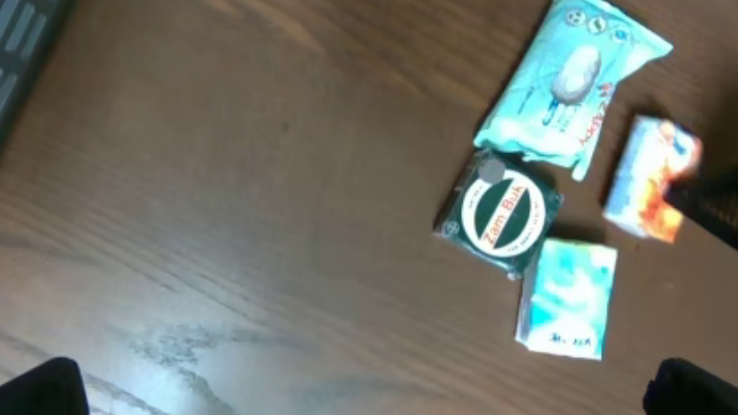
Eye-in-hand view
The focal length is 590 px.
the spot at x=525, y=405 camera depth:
40.9 cm
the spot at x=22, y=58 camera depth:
31.8 cm
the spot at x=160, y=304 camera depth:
37.8 cm
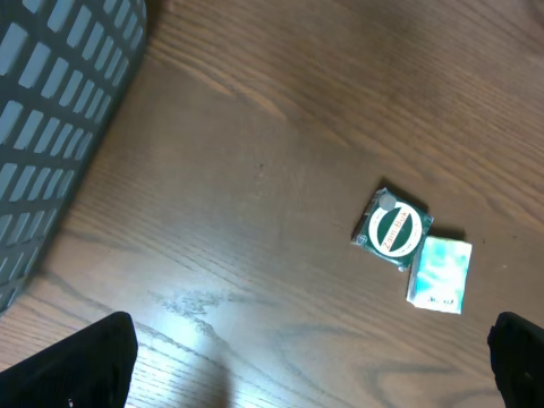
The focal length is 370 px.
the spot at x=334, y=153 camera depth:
39.1 cm
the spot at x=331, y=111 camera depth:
39.1 cm
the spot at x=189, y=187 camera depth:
38.9 cm
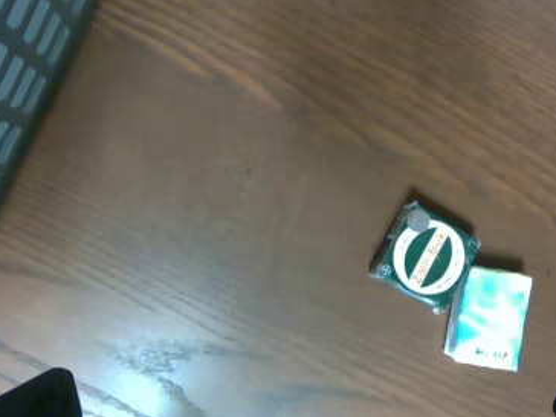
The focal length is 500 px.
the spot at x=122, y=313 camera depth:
38.3 cm
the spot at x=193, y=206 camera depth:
38.8 cm
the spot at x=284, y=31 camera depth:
39.8 cm
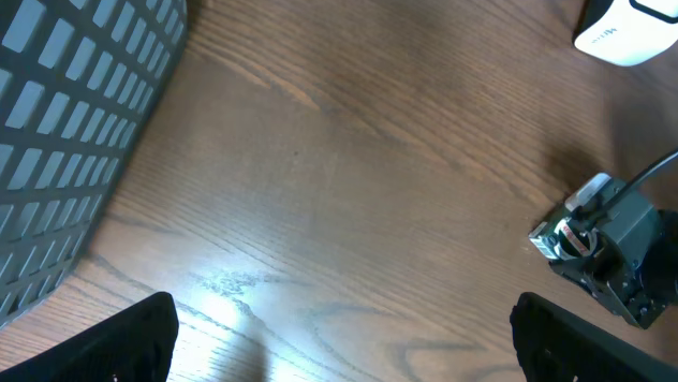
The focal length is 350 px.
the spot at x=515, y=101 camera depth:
41.5 cm
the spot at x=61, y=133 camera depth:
22.2 cm
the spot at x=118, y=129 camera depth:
29.9 cm
